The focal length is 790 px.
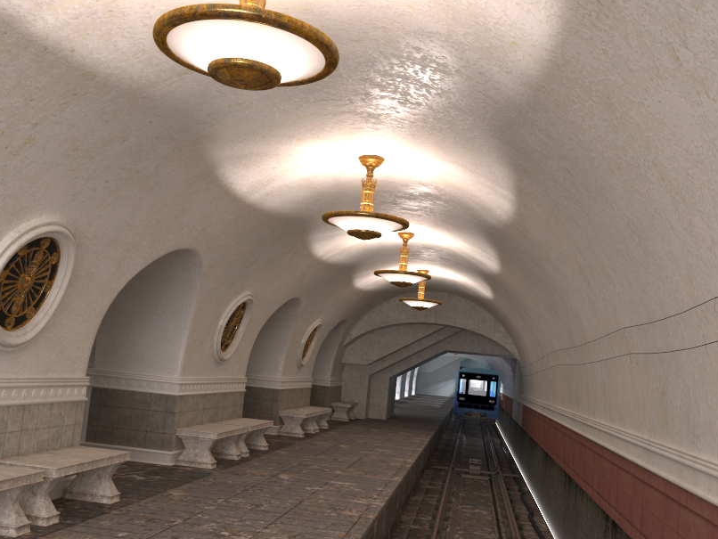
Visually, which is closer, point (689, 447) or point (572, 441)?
point (689, 447)

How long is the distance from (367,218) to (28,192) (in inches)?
142

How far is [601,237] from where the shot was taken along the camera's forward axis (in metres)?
6.64

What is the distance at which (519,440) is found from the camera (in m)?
25.0

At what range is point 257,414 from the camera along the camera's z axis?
55.4ft

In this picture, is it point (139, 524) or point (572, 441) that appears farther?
point (572, 441)

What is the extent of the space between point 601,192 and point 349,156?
385cm

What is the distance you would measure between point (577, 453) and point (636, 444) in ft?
13.4

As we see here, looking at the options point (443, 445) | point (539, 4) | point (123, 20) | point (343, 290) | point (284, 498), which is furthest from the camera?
point (443, 445)

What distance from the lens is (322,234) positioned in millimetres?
12880

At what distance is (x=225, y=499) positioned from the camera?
28.6 ft

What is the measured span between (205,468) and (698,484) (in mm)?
7383

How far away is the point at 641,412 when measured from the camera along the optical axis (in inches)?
274

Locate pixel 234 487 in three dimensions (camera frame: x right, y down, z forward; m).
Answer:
(-1.52, 2.66, 9.54)

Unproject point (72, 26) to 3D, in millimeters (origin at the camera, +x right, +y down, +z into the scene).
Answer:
(-1849, -1568, 5141)

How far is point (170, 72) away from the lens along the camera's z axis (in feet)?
20.3

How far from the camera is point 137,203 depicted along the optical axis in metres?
7.87

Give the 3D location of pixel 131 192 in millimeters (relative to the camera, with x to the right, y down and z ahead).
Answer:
(-2189, -735, 7610)

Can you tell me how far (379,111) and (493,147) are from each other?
1137 millimetres

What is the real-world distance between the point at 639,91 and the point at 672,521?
3318 millimetres

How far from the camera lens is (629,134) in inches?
183

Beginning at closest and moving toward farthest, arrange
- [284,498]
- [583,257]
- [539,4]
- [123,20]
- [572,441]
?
[539,4]
[123,20]
[583,257]
[284,498]
[572,441]
